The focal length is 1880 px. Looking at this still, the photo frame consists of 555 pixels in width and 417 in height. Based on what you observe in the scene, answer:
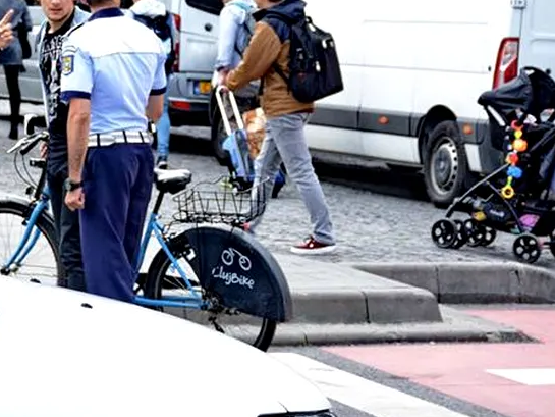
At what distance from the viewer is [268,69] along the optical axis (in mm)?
12172

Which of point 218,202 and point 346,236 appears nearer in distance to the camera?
point 218,202

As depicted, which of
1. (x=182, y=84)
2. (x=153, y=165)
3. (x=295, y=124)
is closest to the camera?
(x=153, y=165)

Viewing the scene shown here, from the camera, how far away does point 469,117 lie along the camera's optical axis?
1482cm

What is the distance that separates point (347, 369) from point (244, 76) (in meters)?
3.81

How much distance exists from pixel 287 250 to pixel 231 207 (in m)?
1.68

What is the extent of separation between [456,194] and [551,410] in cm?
671

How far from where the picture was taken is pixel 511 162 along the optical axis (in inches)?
505

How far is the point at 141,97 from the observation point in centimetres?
785

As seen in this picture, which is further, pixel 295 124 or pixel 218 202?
pixel 295 124

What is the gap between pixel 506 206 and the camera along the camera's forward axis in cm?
1264

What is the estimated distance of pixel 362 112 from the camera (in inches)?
641

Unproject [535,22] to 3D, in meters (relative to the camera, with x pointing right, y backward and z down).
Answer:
(1.98, -14.57, -1.42)

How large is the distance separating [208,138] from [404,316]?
37.1 ft

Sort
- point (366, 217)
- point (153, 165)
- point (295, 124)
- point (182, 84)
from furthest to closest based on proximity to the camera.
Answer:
point (182, 84), point (366, 217), point (295, 124), point (153, 165)

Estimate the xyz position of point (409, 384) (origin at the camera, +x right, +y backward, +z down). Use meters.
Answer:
(0.60, -8.65, 0.81)

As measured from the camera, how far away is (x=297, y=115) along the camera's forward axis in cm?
1217

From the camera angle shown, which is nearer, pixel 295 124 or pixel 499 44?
pixel 295 124

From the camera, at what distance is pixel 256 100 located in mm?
15600

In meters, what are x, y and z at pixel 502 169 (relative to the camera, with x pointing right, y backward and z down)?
(1.52, -12.83, -0.26)

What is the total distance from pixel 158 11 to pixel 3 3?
4.63 metres

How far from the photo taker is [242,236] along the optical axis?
8.35 metres

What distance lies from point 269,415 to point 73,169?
371cm
